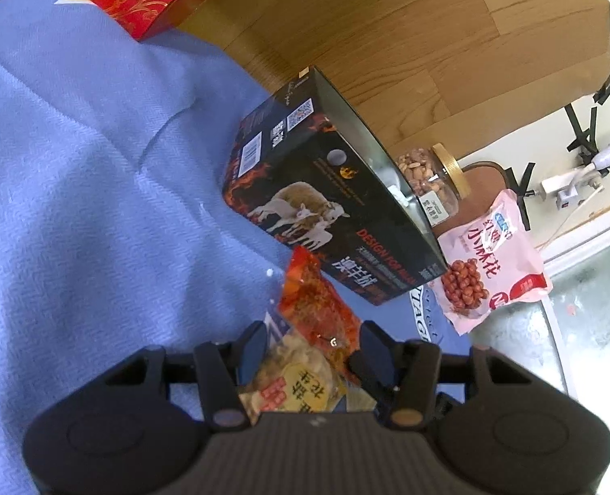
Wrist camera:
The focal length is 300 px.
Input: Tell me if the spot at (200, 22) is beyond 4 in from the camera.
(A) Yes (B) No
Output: A
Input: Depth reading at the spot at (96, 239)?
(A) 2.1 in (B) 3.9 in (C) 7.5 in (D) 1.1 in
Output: B
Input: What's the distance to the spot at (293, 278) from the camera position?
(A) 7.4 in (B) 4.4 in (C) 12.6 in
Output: A
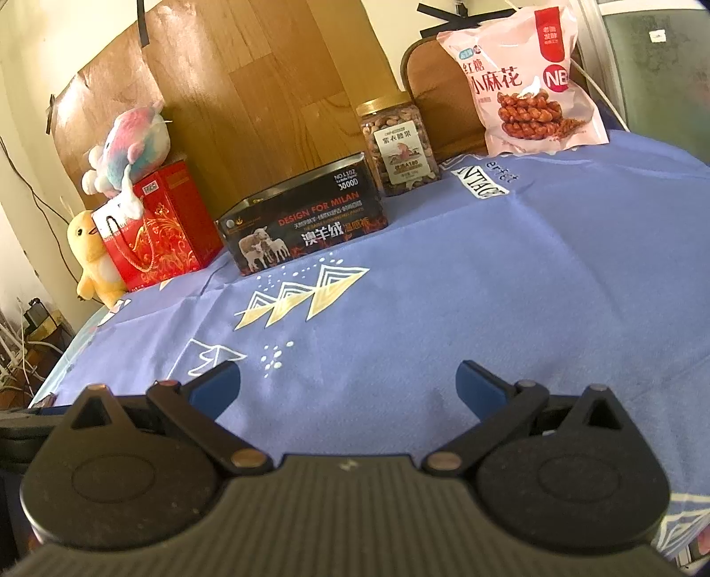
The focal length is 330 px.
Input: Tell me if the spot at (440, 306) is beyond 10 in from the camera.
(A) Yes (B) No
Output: B
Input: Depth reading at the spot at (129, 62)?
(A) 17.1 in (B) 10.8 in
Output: A
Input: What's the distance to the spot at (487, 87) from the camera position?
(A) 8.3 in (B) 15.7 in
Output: B
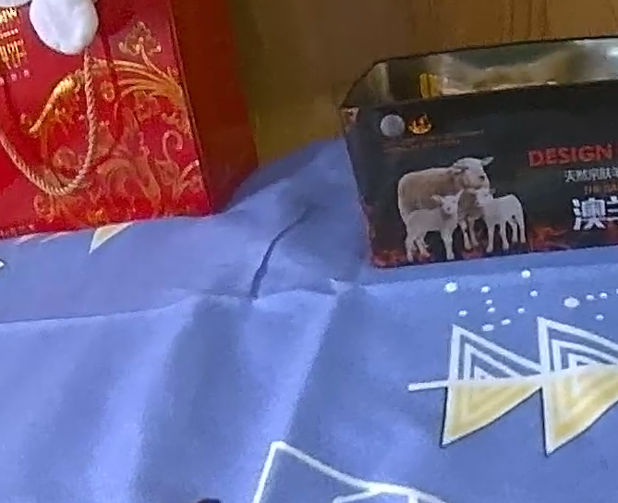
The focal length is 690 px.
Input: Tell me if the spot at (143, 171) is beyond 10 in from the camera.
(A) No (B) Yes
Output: B
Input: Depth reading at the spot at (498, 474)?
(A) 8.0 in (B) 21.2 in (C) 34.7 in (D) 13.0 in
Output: A
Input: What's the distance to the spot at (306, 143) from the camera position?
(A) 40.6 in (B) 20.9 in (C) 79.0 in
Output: B
